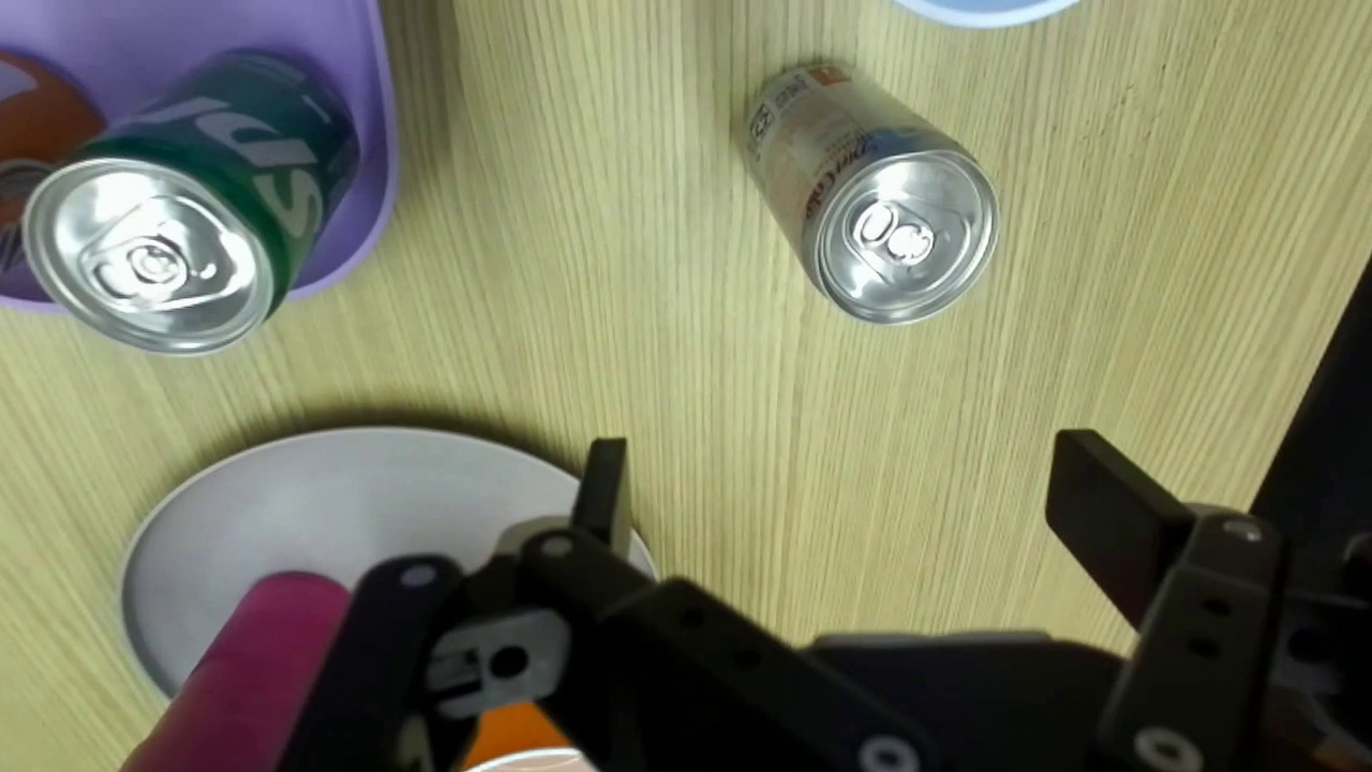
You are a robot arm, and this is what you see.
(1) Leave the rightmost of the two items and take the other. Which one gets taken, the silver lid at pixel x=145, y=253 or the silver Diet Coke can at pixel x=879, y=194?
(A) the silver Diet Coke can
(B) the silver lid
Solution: B
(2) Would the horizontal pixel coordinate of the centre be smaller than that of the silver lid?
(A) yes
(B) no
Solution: B
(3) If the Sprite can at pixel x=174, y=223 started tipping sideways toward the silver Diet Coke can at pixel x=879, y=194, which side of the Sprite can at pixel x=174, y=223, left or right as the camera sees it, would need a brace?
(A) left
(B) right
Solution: B
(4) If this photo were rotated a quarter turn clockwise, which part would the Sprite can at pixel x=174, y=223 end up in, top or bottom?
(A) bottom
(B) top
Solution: B
